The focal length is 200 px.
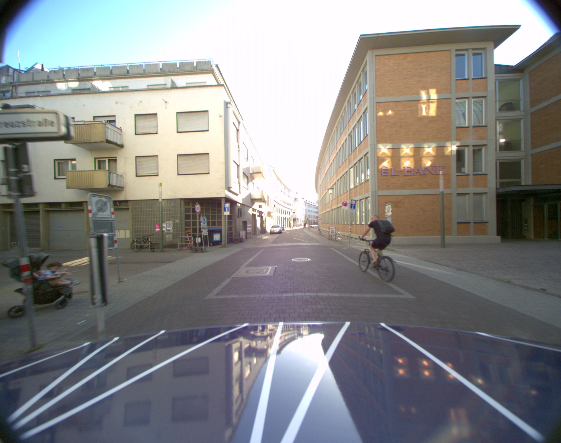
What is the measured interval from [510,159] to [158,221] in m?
27.8

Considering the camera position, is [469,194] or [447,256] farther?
[469,194]

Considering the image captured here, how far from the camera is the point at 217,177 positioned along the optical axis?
46.2 ft

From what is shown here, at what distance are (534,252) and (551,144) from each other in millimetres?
10483

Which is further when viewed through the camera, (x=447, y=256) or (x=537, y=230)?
(x=537, y=230)

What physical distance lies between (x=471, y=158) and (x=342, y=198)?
34.2 ft

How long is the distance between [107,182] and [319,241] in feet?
55.7

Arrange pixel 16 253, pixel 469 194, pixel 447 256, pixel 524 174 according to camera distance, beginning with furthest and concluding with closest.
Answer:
pixel 524 174 > pixel 469 194 > pixel 447 256 > pixel 16 253

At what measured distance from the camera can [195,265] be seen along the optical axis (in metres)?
8.69

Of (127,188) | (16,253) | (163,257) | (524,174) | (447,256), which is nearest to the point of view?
(16,253)

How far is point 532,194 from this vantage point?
1377 cm

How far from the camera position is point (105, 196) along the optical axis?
14.6m

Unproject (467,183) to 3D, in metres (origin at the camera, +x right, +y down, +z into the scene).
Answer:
(12.46, -2.68, 13.23)

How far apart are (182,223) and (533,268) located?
17877mm

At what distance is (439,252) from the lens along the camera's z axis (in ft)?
35.6

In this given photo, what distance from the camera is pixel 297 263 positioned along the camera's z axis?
820 cm

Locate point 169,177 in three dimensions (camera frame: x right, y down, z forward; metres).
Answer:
(-8.18, -3.37, 14.31)

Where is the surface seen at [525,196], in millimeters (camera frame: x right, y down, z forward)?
(19118, -2113, 15468)

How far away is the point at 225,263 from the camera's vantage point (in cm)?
893

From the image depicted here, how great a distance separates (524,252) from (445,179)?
5611mm

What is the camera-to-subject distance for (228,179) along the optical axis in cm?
1463

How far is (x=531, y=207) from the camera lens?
1540 centimetres

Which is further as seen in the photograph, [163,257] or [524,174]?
[524,174]
